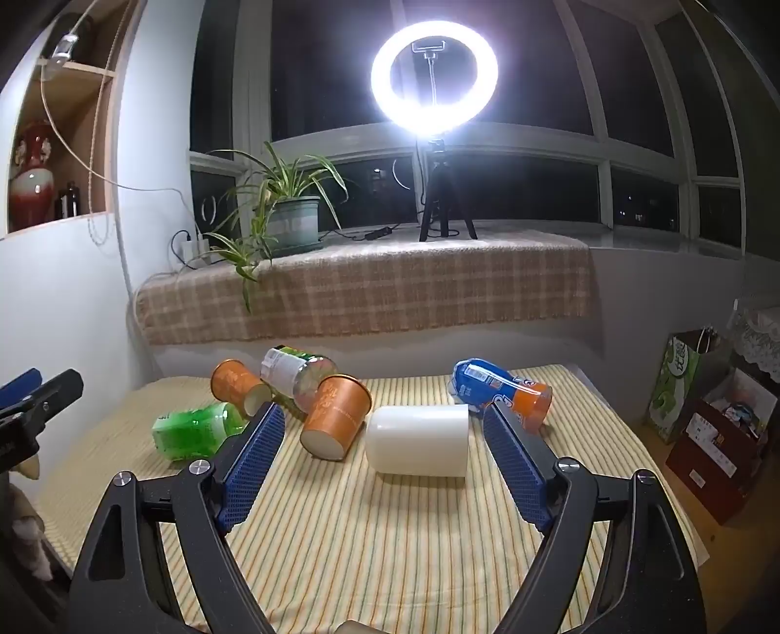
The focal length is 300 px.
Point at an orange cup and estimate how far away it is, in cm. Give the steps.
Pixel: (342, 401)
Endpoints: (312, 408), (359, 427)
Size in the image = sqrt((359 - 312)^2 + (427 - 408)^2) = 51 px
Physical size: about 5.6 cm
Distance from the camera = focal length * physical size / size in the image = 300 * 5.6 / 51 = 32.9 cm
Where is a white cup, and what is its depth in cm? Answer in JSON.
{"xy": [407, 439], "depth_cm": 25.5}
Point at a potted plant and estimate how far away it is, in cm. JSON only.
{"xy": [282, 221], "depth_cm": 56.0}
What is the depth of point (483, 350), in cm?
49.8
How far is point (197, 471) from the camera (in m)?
0.07
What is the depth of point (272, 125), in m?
1.04
